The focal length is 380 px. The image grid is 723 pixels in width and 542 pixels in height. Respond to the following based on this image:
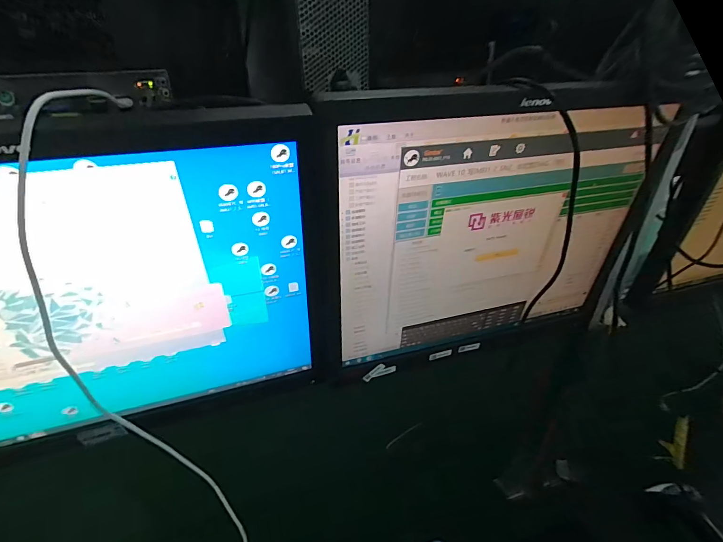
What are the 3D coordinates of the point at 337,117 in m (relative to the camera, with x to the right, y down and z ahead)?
(-0.017, -0.111, 0.270)

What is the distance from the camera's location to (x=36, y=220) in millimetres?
242

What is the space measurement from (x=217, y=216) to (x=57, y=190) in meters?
0.094

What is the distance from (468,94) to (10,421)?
19.23 inches

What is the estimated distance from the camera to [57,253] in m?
0.264

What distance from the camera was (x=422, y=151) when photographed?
1.003ft

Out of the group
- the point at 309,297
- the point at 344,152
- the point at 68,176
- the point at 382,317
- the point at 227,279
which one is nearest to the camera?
the point at 68,176

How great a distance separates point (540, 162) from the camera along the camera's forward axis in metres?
0.352

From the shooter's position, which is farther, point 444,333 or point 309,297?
point 444,333

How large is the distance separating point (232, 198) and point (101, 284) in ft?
0.403

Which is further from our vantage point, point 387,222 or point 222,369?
point 222,369

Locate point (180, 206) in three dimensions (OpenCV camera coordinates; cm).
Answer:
(-12.9, -4.6, 27.0)

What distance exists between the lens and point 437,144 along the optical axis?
0.305 meters

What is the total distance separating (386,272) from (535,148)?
0.585 feet

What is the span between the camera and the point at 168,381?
38.1 centimetres

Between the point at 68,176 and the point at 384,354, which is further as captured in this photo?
the point at 384,354

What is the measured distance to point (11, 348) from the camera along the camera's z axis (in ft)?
0.987

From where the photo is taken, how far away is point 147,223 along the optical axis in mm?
272

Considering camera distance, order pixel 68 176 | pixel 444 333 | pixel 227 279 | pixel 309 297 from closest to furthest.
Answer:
1. pixel 68 176
2. pixel 227 279
3. pixel 309 297
4. pixel 444 333

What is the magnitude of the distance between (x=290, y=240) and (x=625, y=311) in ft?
1.760

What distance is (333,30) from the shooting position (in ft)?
1.251

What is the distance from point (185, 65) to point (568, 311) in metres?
0.565

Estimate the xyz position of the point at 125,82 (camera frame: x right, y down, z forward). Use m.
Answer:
(-0.249, -0.200, 0.396)
